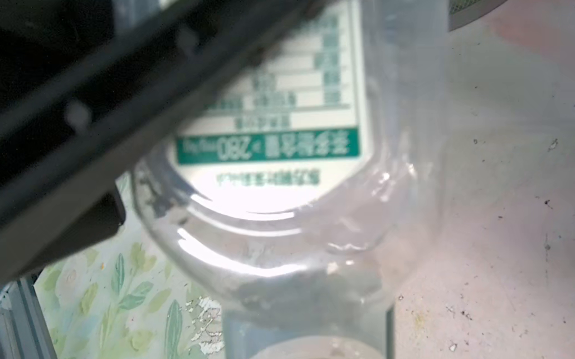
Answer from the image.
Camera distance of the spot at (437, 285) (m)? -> 0.238 m.
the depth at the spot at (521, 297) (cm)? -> 20.7 cm.
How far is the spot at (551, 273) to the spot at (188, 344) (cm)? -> 29.7 cm.
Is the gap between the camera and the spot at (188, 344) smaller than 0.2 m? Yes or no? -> No.
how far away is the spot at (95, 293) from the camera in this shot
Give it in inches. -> 18.5 in.
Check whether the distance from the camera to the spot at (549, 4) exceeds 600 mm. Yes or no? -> No.
